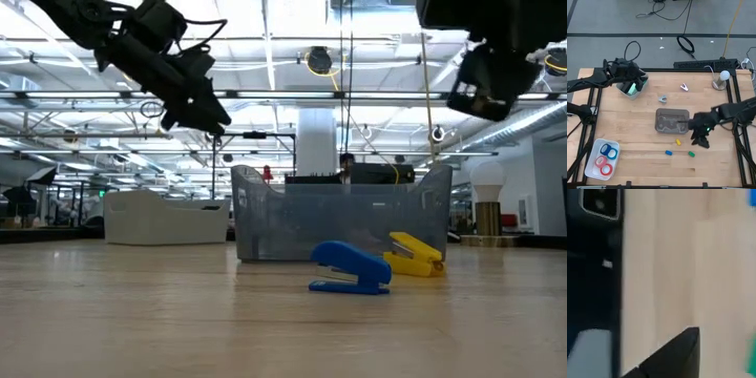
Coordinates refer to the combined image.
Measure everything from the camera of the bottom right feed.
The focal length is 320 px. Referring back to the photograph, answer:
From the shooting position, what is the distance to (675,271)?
0.30m

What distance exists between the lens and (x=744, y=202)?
0.848 ft

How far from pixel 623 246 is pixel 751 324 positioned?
17.3cm

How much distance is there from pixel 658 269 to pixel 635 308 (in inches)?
1.88

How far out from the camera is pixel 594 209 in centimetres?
33.5

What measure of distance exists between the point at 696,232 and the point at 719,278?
50 millimetres

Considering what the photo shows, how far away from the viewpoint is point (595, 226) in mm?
350

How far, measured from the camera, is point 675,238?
306 mm

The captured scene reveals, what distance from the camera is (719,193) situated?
0.905 feet

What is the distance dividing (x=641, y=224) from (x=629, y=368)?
0.15 meters

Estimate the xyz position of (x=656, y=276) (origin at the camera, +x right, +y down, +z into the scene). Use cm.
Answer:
(-0.4, -0.7, 31.8)

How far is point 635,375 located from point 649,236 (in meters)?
0.27

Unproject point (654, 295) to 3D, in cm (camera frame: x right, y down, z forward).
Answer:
(-0.6, 1.2, 31.8)

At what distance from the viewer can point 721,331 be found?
262 millimetres

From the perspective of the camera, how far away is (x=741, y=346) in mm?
247

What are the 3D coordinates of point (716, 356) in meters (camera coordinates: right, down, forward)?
(0.046, 0.061, 0.262)

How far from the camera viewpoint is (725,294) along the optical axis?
26.2 centimetres

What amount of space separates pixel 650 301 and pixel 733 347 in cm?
10.2
